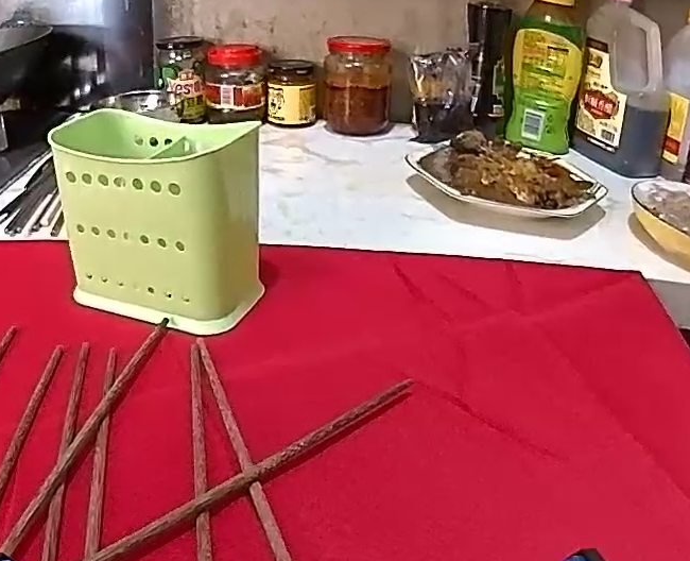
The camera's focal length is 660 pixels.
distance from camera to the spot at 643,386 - 16.9 in
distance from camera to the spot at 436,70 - 33.9 in
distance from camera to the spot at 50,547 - 11.0 in
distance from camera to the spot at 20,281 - 20.1 in
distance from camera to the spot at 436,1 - 34.2 in
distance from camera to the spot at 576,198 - 26.7 in
